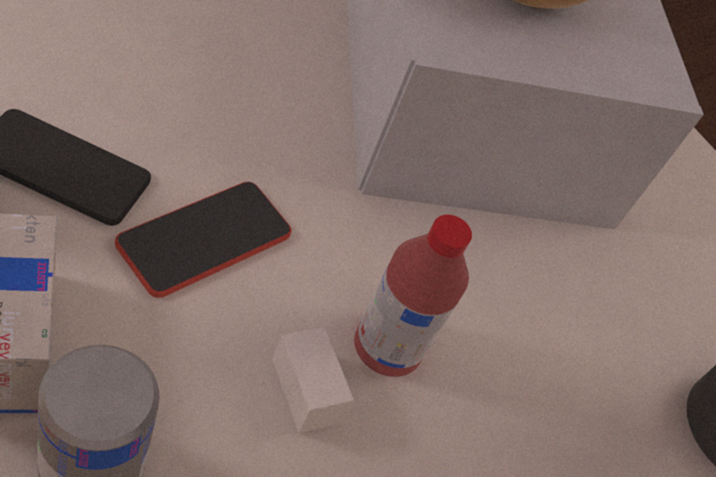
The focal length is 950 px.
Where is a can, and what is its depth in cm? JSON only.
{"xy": [96, 414], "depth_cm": 59.0}
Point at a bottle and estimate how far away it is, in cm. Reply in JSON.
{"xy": [415, 298], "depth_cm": 70.9}
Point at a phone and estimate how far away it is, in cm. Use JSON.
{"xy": [201, 238], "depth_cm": 81.9}
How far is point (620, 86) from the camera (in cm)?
83.7
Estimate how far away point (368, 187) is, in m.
0.902
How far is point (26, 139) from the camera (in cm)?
83.3
